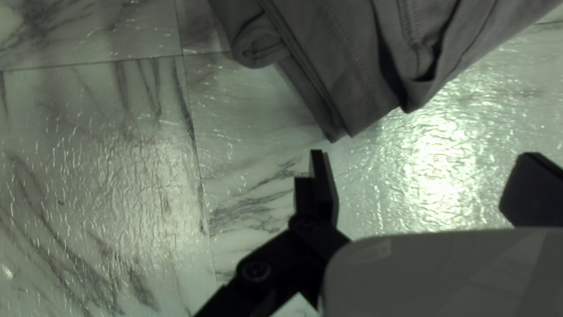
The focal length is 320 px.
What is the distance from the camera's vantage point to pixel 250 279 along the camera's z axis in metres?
0.089

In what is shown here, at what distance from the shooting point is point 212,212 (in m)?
0.243

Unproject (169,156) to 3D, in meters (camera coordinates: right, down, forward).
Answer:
(-0.083, -0.007, 0.232)

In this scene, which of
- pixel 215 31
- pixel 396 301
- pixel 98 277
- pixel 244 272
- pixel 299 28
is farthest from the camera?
pixel 98 277

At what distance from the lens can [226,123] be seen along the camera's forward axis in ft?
0.741

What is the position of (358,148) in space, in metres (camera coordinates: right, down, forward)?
(0.055, -0.013, 0.231)

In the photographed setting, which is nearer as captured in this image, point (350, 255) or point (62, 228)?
point (350, 255)

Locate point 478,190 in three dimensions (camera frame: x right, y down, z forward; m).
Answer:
(0.147, 0.019, 0.238)

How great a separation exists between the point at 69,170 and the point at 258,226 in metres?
0.146

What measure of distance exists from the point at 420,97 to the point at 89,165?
232 millimetres

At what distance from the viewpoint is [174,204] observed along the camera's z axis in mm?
241

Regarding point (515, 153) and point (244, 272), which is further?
point (515, 153)

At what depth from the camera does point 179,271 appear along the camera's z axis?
255 mm

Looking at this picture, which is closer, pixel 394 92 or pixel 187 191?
pixel 394 92

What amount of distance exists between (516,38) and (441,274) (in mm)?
219

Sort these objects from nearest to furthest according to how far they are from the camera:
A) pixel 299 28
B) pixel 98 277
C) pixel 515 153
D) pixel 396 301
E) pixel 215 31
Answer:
pixel 396 301
pixel 299 28
pixel 215 31
pixel 515 153
pixel 98 277

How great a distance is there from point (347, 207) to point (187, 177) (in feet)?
0.403

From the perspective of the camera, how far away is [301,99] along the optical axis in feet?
0.726

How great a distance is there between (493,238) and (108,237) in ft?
0.843

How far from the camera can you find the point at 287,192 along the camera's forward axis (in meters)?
0.239

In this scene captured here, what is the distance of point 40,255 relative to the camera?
25.1cm

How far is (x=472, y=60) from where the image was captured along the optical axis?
196mm

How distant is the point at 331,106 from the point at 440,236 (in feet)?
0.461
